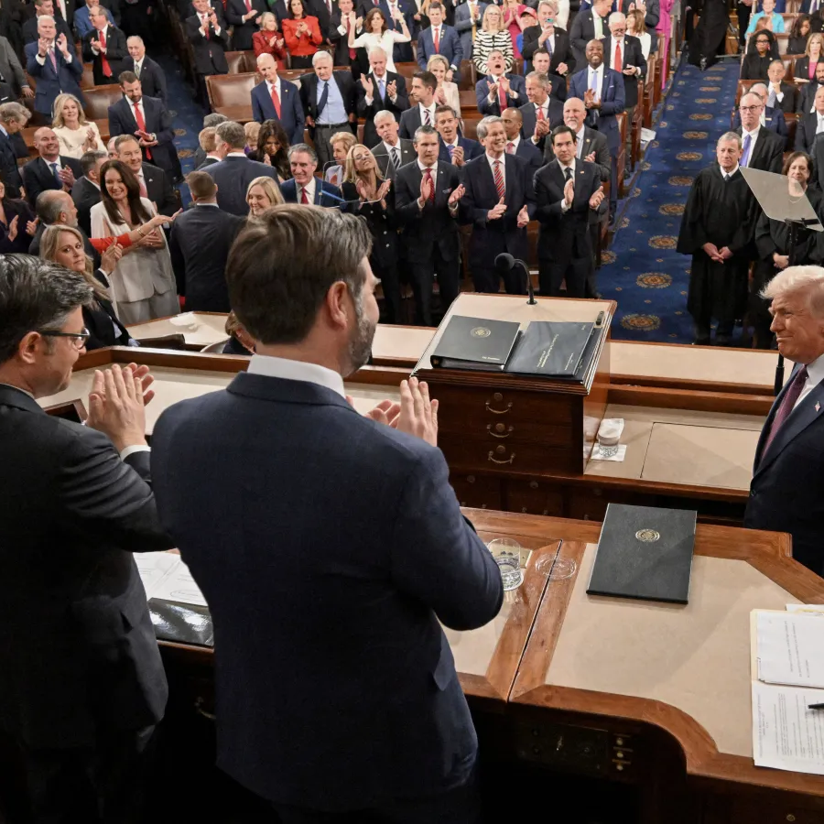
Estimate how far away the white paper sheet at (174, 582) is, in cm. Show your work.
Endpoints: (133, 555), (206, 605)
Physical span ≈ 21.6 cm
Span in pixels = √((206 − 133)² + (605 − 555)²) = 88 px
Focal length ≈ 930 px
Depth = focal length × physical span / span in pixels = 930 × 21.6 / 88 = 228.3 cm
